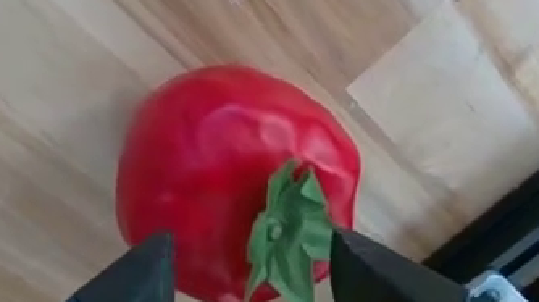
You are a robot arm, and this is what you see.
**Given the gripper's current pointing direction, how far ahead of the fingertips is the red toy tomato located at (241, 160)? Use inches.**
0.8 inches.

